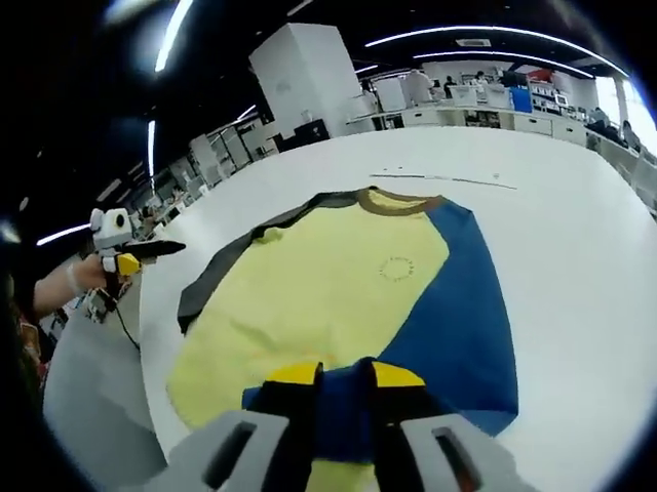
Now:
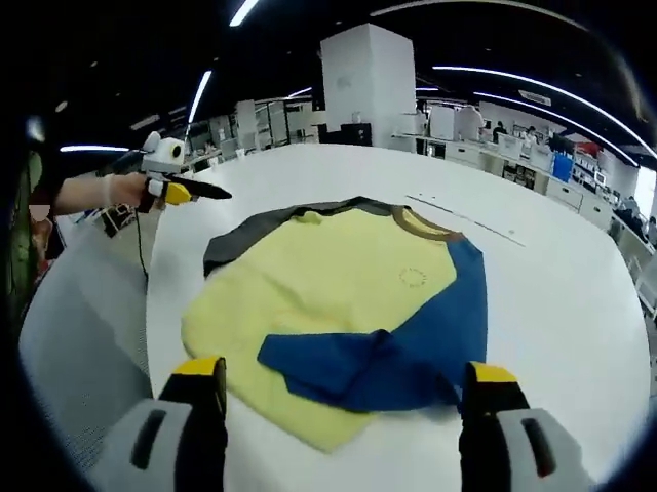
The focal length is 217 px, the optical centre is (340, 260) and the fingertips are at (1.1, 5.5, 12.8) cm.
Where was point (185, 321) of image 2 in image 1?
[169, 389]
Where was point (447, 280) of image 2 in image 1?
[438, 259]
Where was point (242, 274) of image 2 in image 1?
[210, 323]
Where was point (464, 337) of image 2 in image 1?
[478, 326]
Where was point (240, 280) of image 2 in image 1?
[209, 331]
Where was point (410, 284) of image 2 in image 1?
[395, 278]
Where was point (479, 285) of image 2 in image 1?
[480, 252]
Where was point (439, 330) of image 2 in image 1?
[445, 327]
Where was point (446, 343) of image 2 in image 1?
[456, 342]
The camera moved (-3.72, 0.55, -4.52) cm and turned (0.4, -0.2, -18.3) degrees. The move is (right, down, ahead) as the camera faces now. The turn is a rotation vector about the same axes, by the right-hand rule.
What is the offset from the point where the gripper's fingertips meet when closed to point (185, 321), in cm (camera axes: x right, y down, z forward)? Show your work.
Same point in image 1: (169, 389)
Lens distortion: too large to triangulate
Depth by eye ≈ 18.0 cm
Right of the camera ≈ -16.5 cm
Down from the camera ≈ 6.5 cm
From the fingertips = (right, down, depth) − fingertips = (-16.5, 6.5, 18.0) − (1.1, 5.5, 12.8) = (-17.6, 1.0, 5.2) cm
Between the fingers? no
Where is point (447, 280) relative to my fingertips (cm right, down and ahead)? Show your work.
Same point in image 1: (438, 259)
Lens distortion: too large to triangulate
Depth by eye ≈ 23.0 cm
Right of the camera ≈ 12.4 cm
Down from the camera ≈ 2.4 cm
From the fingertips = (right, down, depth) − fingertips = (12.4, 2.4, 23.0) − (1.1, 5.5, 12.8) = (11.3, -3.1, 10.2) cm
Between the fingers? no
